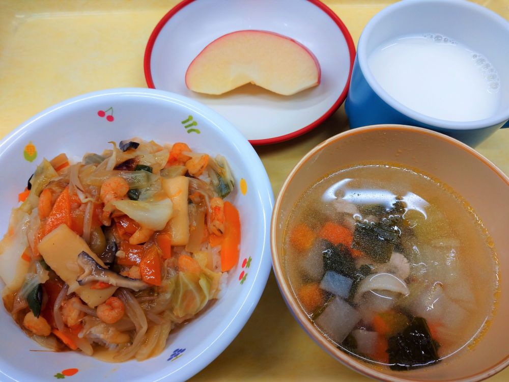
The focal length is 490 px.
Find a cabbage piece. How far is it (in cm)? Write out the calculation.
Pixel: (147, 212)
Opposite edges: (111, 205), (171, 216)
Apparent size = √((171 − 111)² + (216 − 205)²) = 61 px
Real size ≈ 2.7 cm
Depth = focal length × real size ÷ apparent size = 490 × 2.7 ÷ 61 = 21.7 cm
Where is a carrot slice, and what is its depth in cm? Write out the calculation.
Pixel: (230, 238)
Opposite edges: (228, 270), (232, 204)
Apparent size = √((232 − 228)² + (270 − 204)²) = 66 px
Real size ≈ 3.2 cm
Depth = focal length × real size ÷ apparent size = 490 × 3.2 ÷ 66 = 23.8 cm
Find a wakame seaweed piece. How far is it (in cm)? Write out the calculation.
Pixel: (413, 347)
Opposite edges: (391, 368), (429, 330)
Apparent size = √((429 − 391)² + (368 − 330)²) = 54 px
Real size ≈ 2.1 cm
Depth = focal length × real size ÷ apparent size = 490 × 2.1 ÷ 54 = 19.1 cm
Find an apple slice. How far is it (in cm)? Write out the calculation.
Pixel: (253, 64)
Opposite edges: (189, 66), (318, 63)
Apparent size = √((318 − 189)² + (66 − 63)²) = 129 px
Real size ≈ 7.9 cm
Depth = focal length × real size ÷ apparent size = 490 × 7.9 ÷ 129 = 30.0 cm
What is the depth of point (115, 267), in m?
0.223
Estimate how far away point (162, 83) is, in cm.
29.7
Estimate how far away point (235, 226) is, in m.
0.241
